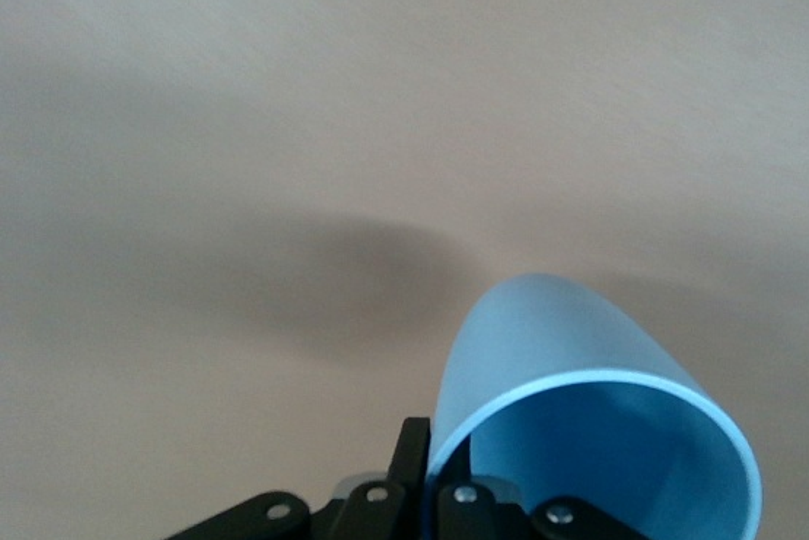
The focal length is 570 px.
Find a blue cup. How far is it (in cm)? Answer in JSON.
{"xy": [569, 400], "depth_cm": 21.7}
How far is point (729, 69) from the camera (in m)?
0.290
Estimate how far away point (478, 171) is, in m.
0.301
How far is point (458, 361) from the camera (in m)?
0.160
